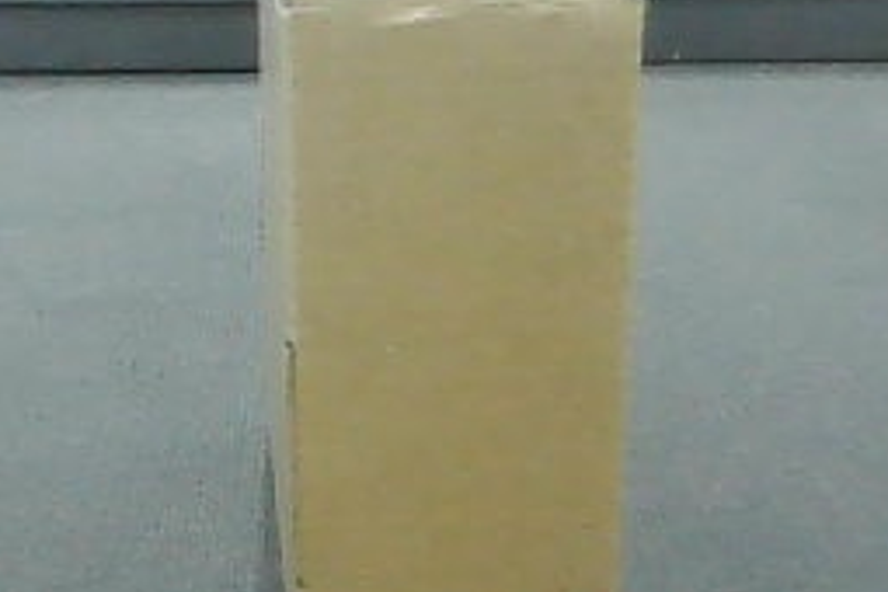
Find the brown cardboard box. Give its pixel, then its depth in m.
(454, 74), 0.256 m
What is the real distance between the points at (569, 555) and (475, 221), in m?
0.059
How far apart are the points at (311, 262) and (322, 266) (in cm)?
0.2
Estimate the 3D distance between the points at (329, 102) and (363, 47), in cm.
1.0
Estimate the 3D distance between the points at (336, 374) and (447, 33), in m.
0.055
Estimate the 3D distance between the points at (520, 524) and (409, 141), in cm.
6.6
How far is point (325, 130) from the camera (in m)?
0.260
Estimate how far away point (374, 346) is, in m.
0.272
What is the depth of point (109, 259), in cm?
71.7
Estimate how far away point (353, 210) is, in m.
0.264
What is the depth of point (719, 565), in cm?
42.8
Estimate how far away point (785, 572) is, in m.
0.425
